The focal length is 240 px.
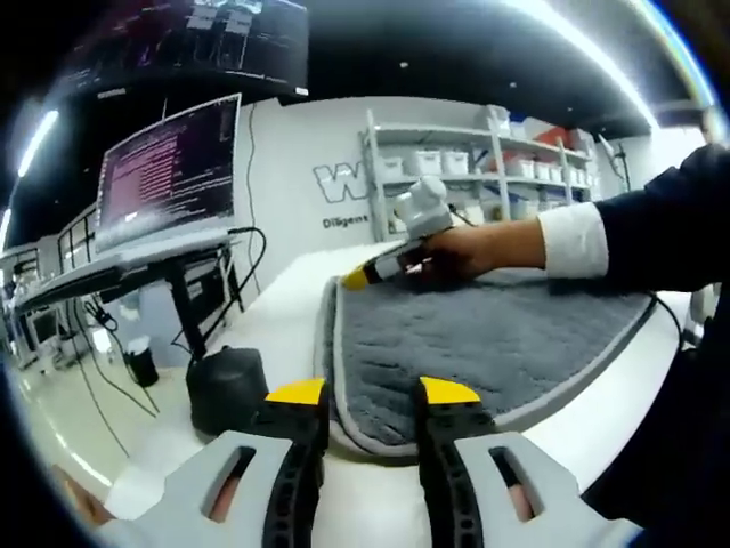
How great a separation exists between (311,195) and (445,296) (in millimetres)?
2714

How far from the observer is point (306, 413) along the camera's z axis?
3.04 inches

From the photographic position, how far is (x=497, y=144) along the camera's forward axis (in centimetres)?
231.4

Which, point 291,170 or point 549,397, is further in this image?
point 291,170

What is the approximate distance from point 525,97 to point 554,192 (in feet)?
5.390

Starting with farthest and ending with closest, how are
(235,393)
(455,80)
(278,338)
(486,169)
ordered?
(486,169), (455,80), (278,338), (235,393)

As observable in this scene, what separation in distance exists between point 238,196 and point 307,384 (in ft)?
9.787

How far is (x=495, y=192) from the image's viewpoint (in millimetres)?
3053

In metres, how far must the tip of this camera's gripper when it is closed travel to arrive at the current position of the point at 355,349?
0.054

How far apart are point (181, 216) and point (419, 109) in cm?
338.8

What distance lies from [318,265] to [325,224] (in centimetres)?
216.9

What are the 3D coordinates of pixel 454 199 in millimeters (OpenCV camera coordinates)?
(1143, -976, 2994)

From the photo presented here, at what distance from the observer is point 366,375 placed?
146 millimetres

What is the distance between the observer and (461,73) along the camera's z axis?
2115 mm

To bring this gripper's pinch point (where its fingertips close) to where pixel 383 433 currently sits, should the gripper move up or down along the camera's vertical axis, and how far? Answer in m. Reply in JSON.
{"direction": "down", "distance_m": 0.029}

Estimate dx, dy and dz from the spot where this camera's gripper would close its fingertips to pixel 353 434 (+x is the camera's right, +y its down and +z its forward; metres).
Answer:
(-0.006, 0.033, -0.020)

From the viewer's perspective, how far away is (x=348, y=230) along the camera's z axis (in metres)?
2.862

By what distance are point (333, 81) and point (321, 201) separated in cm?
155.7

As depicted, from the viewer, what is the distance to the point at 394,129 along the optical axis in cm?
217.7

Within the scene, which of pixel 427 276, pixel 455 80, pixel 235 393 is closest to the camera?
pixel 235 393

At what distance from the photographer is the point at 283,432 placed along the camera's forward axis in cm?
6.4

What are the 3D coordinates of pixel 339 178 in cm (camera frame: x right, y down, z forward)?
(-35.3, -112.0, 273.5)

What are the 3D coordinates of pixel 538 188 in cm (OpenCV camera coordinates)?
(281.4, -138.0, 311.1)

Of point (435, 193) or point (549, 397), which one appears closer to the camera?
point (549, 397)

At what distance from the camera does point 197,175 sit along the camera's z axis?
0.912 feet

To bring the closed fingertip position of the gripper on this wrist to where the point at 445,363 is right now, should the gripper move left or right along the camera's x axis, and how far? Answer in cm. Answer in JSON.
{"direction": "right", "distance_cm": 5.1}

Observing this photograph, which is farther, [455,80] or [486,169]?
[486,169]
